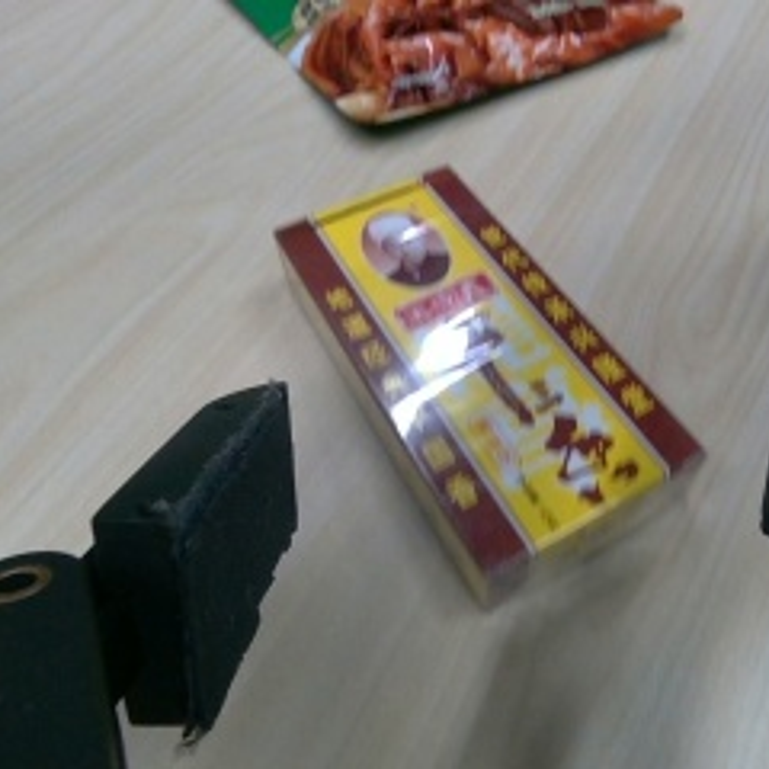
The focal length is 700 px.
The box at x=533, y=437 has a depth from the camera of 0.157 meters.
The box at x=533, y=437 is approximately 0.059 meters in width.
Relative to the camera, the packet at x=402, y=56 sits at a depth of 0.275 meters.
